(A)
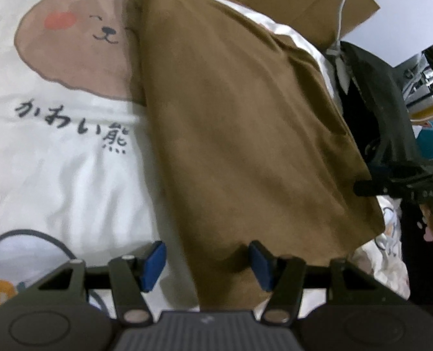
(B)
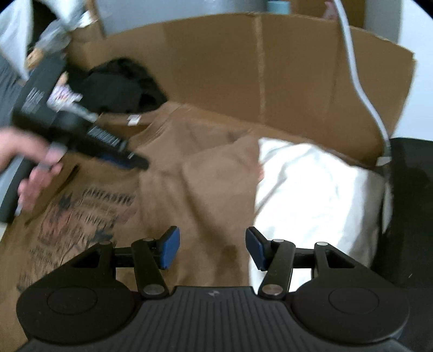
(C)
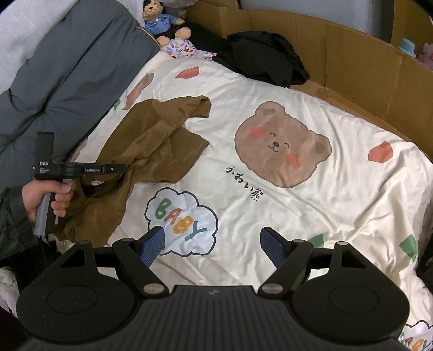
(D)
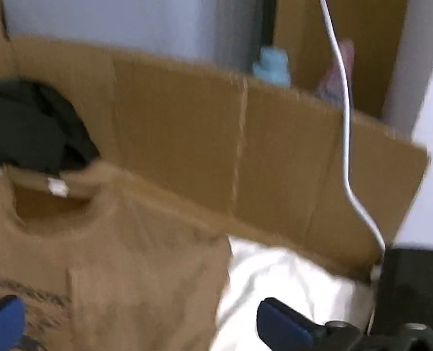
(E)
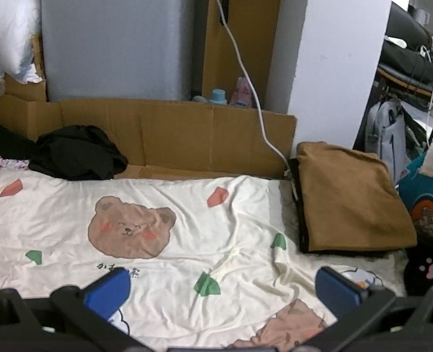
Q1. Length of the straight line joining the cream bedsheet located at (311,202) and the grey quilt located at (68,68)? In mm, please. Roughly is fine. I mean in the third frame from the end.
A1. Estimated: 798 millimetres.

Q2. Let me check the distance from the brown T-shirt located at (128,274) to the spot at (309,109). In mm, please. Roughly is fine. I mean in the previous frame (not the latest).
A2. About 298 millimetres, straight-line.

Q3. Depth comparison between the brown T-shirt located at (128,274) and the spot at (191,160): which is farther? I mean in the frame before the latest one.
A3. The spot at (191,160) is more distant.

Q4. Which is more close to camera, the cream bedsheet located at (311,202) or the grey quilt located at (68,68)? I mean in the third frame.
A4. It looks like the cream bedsheet is nearer.

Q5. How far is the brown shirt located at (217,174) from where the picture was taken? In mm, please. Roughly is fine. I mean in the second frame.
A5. It's about 282 millimetres away.

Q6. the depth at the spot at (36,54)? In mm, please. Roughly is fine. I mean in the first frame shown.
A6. I'd say 143 millimetres.

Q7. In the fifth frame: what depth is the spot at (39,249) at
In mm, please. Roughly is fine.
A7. Close to 537 millimetres.

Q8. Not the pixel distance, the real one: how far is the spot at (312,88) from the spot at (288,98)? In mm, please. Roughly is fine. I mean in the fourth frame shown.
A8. Somewhere around 348 millimetres.

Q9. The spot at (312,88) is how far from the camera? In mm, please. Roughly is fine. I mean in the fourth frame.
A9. Its depth is about 735 millimetres.

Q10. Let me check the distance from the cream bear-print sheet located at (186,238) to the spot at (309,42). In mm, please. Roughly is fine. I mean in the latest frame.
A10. Just about 557 millimetres.

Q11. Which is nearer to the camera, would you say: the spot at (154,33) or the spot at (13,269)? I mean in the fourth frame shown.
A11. The spot at (13,269) is the nearer one.

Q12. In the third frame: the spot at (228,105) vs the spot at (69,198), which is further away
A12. The spot at (228,105).

